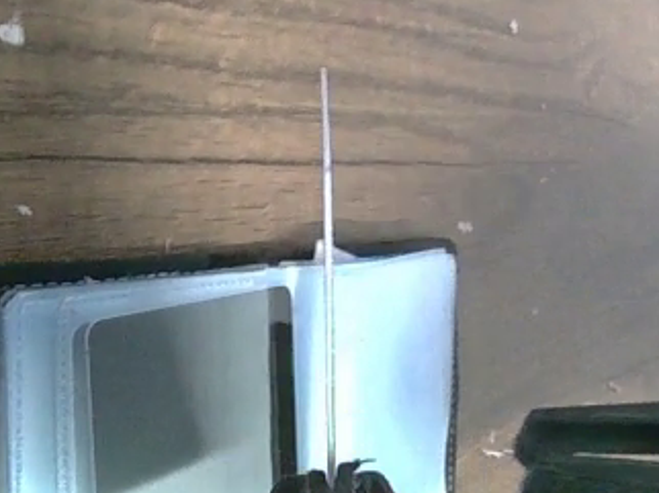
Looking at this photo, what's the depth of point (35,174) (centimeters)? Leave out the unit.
14.0
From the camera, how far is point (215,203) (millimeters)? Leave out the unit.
173
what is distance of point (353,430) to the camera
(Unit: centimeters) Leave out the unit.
19.6
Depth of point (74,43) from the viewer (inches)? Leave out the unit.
5.7
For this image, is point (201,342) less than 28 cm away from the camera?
yes
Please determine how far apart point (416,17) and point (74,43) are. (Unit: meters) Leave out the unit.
0.117
